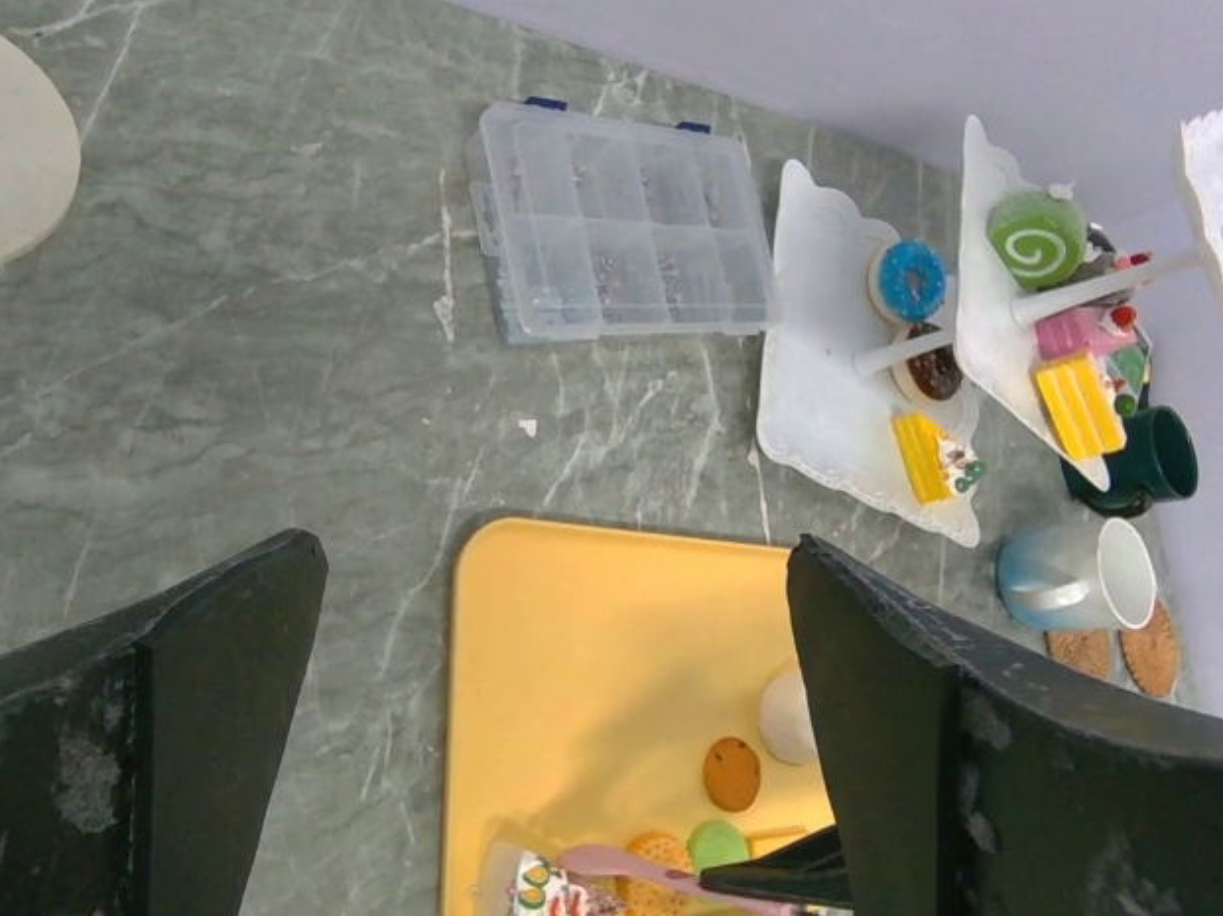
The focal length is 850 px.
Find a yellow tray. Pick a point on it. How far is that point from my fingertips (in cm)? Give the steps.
Where the fingertips would meet: pixel (549, 548), depth ≈ 14.9 cm
Yellow tray: pixel (625, 641), depth ≈ 49.4 cm
Forward = object depth - fingertip depth = 49.4 - 14.9 = 34.5 cm
Right of the fingertips ≈ 3.0 cm
Down from the fingertips ≈ 9.4 cm
Distance = √(forward² + right² + down²) = √(34.5² + 3.0² + 9.4²) = 35.9 cm
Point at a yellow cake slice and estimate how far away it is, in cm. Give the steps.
Pixel: (1076, 392)
Edges: (1064, 356), (1096, 454)
Apparent size = √((1096 - 1064)² + (454 - 356)²) = 103 px
True size ≈ 6.8 cm
Depth = focal length · true size / apparent size = 850 · 6.8 / 103 = 56.1 cm
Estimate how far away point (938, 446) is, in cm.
64.5
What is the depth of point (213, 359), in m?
0.401
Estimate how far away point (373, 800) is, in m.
0.398
